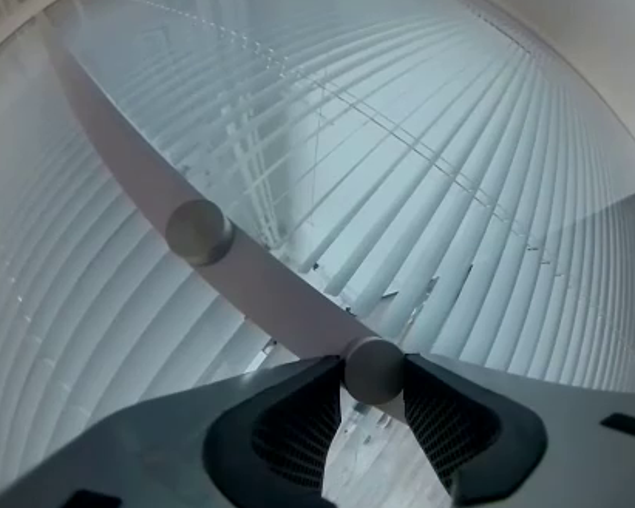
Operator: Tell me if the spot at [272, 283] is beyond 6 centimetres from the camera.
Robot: yes
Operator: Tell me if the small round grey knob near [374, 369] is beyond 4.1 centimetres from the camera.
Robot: yes
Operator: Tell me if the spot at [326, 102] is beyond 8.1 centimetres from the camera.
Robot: yes
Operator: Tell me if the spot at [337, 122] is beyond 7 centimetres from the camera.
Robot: yes
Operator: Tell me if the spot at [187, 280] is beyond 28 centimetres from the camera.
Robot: no
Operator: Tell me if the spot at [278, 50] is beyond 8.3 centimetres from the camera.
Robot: yes
